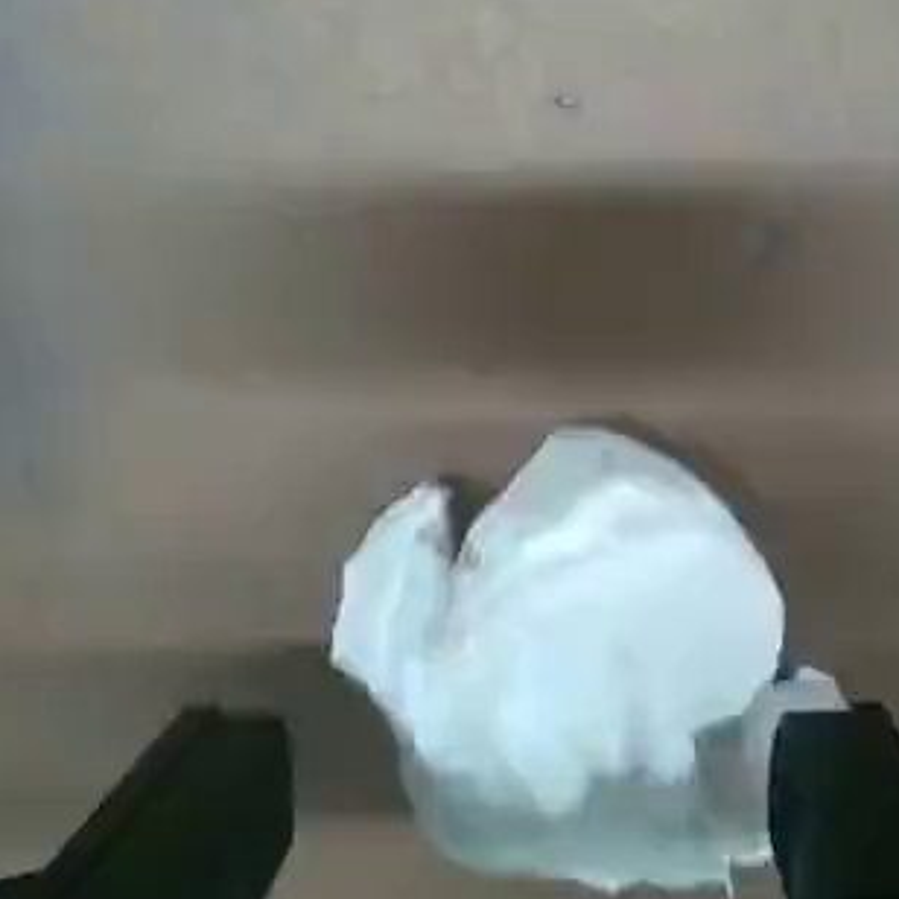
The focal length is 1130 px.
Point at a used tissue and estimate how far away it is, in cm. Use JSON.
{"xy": [564, 669], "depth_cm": 15.9}
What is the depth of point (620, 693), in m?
0.160
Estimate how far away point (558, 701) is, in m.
0.159
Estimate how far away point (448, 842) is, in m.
0.166
